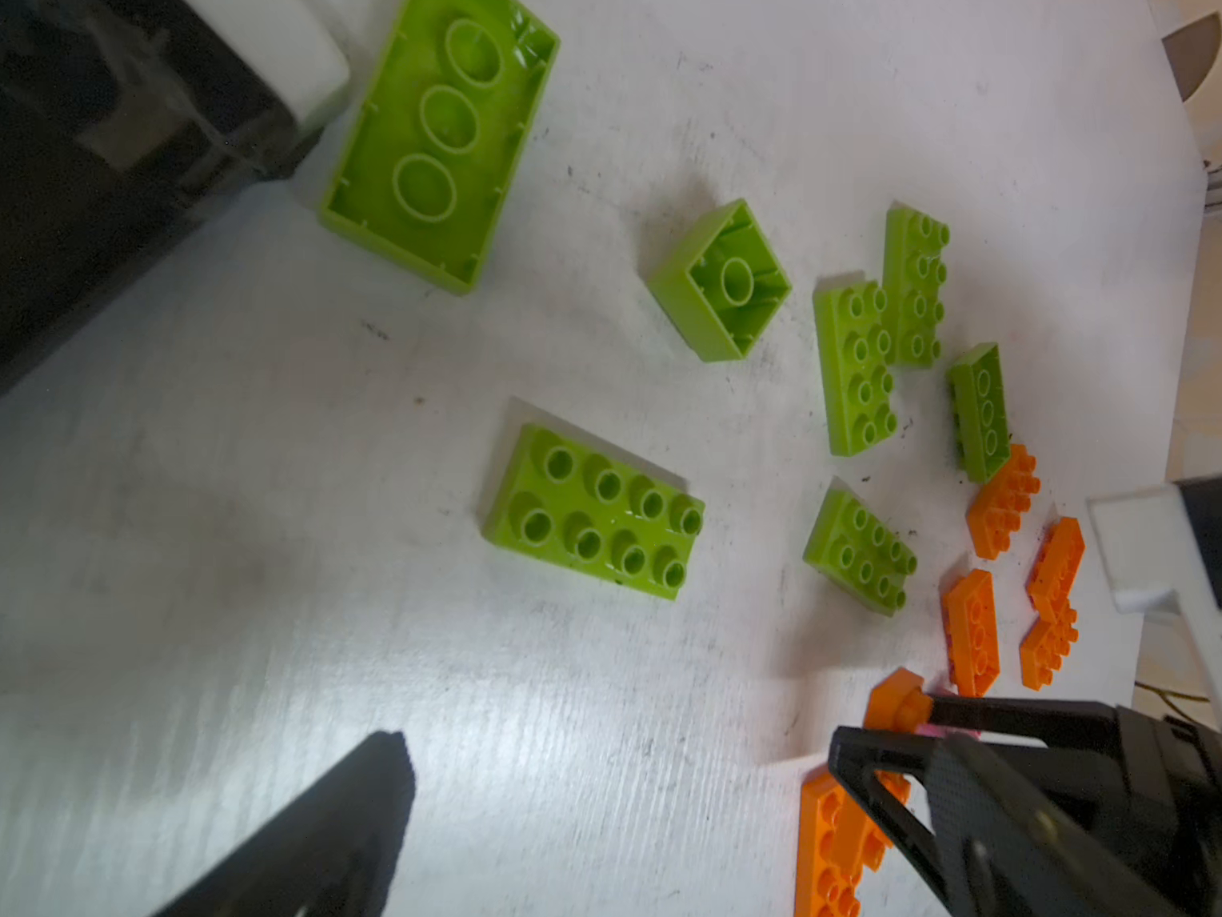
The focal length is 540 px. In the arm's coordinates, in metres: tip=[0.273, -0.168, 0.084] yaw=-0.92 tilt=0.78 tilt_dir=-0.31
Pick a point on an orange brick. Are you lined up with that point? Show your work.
Orange brick: pixel (1002, 503)
Going straight down, the gripper lands at: (514, 640)
Offset right in the picture ≈ 0.280 m
Offset up in the picture ≈ 0.014 m
Picture right, in the arm's axes = (cos(yaw), sin(yaw)) = (cos(-0.92), sin(-0.92)) = (0.606, -0.796)
Picture up, in the arm's axes = (-sin(yaw), cos(yaw)) = (0.796, 0.606)
Move = offset right × picture right + offset up × picture up = 0.280 × (0.606, -0.796) + 0.014 × (0.796, 0.606) = (0.181, -0.214) m
Goal = tip + move = (0.273, -0.168) + (0.181, -0.214) = (0.454, -0.382) m
Length of the move = √(0.181² + (-0.214)²) = 0.280 m
Lined up (within 0.02 m)? 0.280 ≥ 0.02, so no
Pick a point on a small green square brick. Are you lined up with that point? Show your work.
Small green square brick: pixel (719, 286)
Going straight down, the gripper lands at: (514, 640)
Offset right in the picture ≈ 0.052 m
Offset up in the picture ≈ 0.093 m
Picture right, in the arm's axes = (cos(yaw), sin(yaw)) = (cos(-0.92), sin(-0.92)) = (0.606, -0.796)
Picture up, in the arm's axes = (-sin(yaw), cos(yaw)) = (0.796, 0.606)
Move = offset right × picture right + offset up × picture up = 0.052 × (0.606, -0.796) + 0.093 × (0.796, 0.606) = (0.106, 0.015) m
Goal = tip + move = (0.273, -0.168) + (0.106, 0.015) = (0.379, -0.153) m
Length of the move = √(0.106² + 0.015²) = 0.107 m
Lined up (within 0.02 m)? 0.107 ≥ 0.02, so no
